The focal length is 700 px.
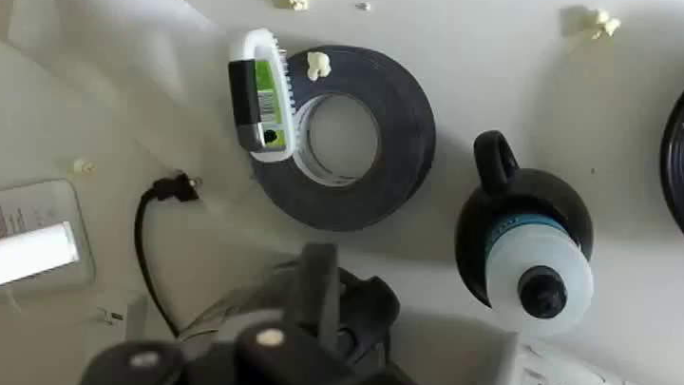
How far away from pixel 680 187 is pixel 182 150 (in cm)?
43.0

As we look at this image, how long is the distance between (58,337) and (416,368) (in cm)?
38.7

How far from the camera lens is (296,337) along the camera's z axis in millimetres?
116

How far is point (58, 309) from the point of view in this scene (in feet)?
2.467

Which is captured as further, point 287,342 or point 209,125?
point 209,125

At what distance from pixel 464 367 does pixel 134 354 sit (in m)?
0.547

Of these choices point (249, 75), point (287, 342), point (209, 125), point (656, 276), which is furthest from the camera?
point (209, 125)

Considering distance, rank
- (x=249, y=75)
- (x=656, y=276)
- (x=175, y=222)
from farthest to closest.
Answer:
(x=175, y=222)
(x=656, y=276)
(x=249, y=75)

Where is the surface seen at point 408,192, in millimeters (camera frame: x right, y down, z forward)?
(55, 0, 563)

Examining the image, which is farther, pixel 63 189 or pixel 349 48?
pixel 63 189

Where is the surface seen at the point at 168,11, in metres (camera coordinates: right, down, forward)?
(-0.153, -0.160, 0.630)

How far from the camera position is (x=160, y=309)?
708mm

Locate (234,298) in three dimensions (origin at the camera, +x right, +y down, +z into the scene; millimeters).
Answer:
(-95, 95, 627)

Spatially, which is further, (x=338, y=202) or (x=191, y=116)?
(x=191, y=116)

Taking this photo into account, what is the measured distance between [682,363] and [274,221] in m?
0.373

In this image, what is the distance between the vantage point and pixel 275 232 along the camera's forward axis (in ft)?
2.134

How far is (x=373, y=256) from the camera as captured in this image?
626 millimetres

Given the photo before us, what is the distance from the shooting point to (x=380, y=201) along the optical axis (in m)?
0.571

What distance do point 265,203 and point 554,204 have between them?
0.275 metres

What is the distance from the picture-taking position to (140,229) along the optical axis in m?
0.695

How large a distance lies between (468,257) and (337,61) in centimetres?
18.7

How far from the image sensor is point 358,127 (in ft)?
1.999

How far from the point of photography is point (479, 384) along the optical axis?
609 mm
